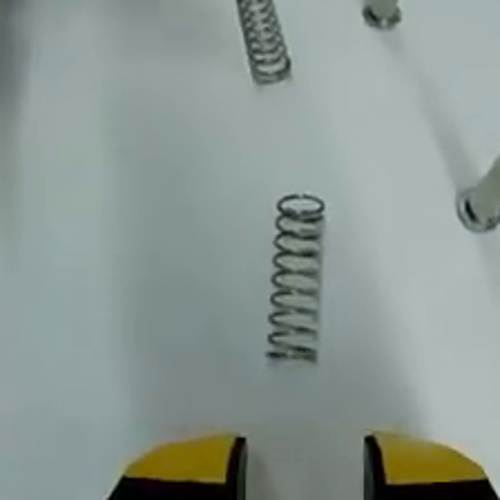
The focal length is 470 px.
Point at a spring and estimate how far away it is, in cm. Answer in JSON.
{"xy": [297, 262], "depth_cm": 15.6}
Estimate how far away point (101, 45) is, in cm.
19.6
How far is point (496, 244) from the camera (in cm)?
15.4
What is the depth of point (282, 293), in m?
0.15
